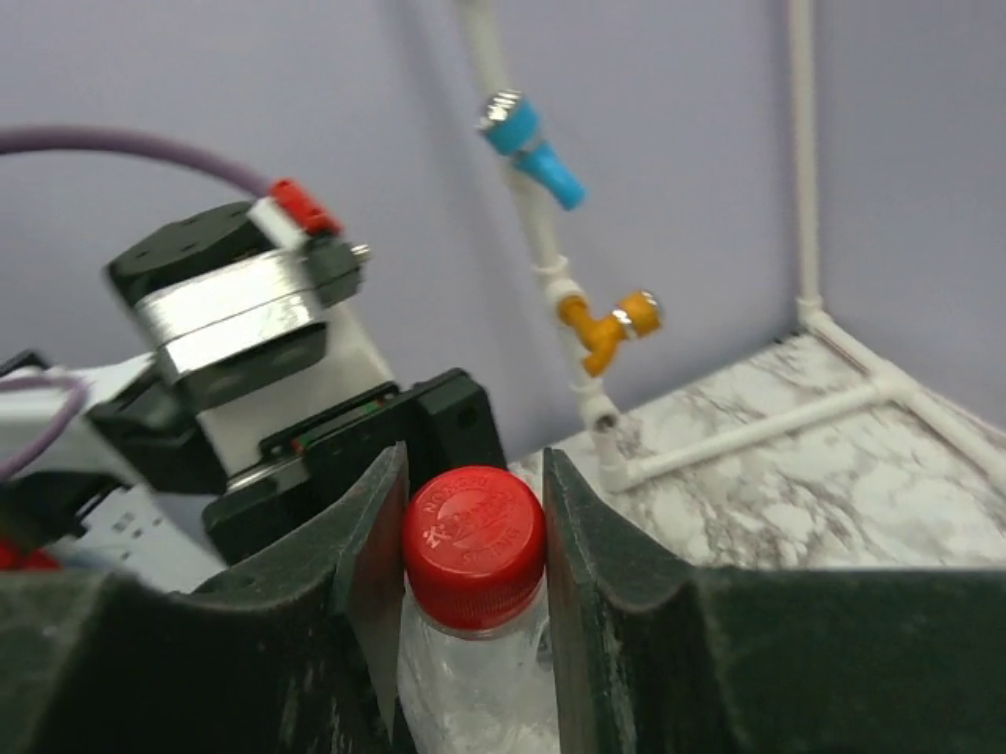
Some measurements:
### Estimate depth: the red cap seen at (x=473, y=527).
Somewhere near 120 millimeters.

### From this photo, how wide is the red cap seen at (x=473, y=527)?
Best guess: 28 millimeters.

